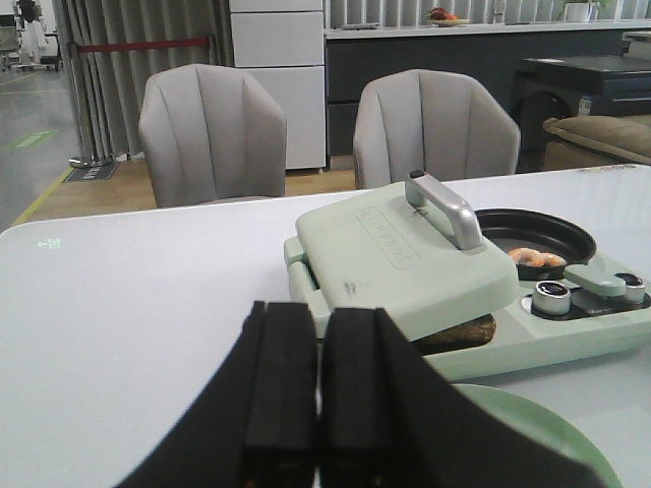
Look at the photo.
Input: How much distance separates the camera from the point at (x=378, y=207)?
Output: The camera is separated from the point at (x=378, y=207) by 57.5cm.
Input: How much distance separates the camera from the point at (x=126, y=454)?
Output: The camera is separated from the point at (x=126, y=454) by 41.2cm.
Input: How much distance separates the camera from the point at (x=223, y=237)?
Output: The camera is separated from the point at (x=223, y=237) by 79.8cm.
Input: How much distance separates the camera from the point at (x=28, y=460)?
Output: The camera is separated from the point at (x=28, y=460) by 40.9cm.
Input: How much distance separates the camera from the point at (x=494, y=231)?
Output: The camera is separated from the point at (x=494, y=231) by 66.2cm.
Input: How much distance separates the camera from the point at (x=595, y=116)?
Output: The camera is separated from the point at (x=595, y=116) by 183.4cm.
